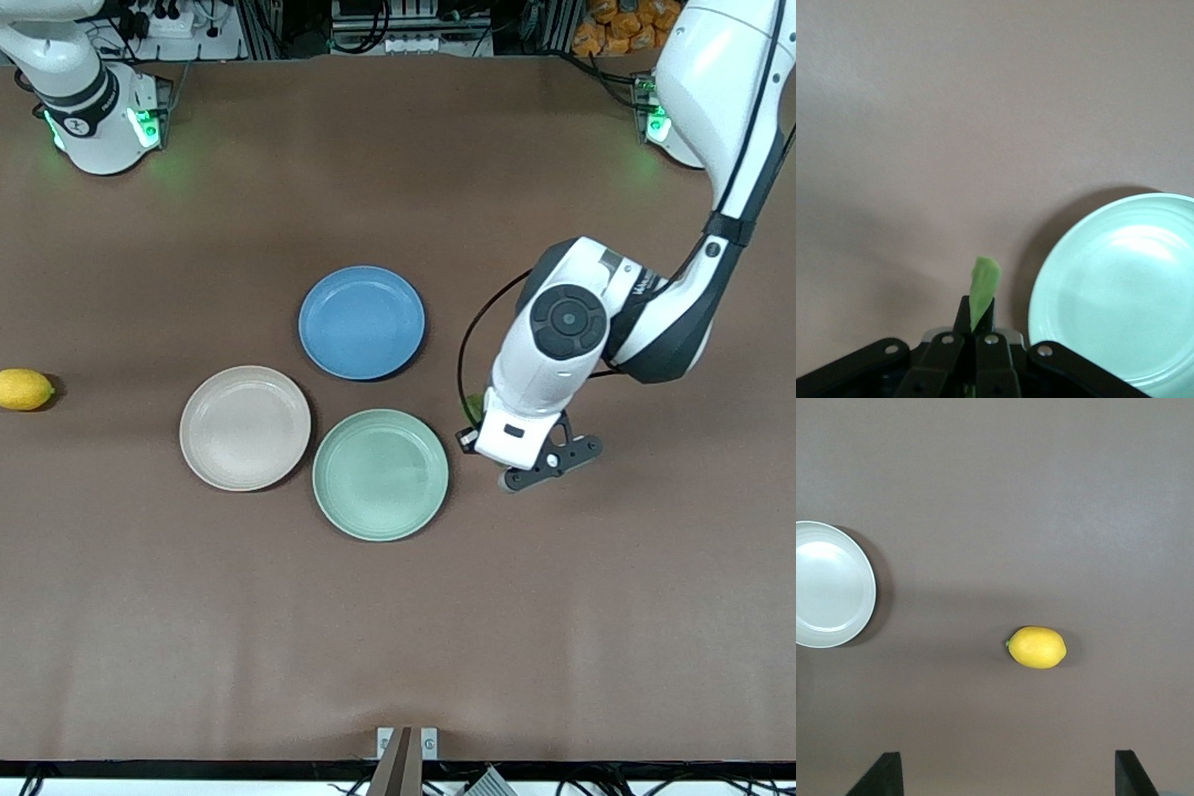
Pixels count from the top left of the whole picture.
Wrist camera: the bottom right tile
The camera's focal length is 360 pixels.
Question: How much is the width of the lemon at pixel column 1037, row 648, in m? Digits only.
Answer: 0.063

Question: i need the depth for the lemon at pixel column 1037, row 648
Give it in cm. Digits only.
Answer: 53.1

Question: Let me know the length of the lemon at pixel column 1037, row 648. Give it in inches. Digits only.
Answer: 3.5

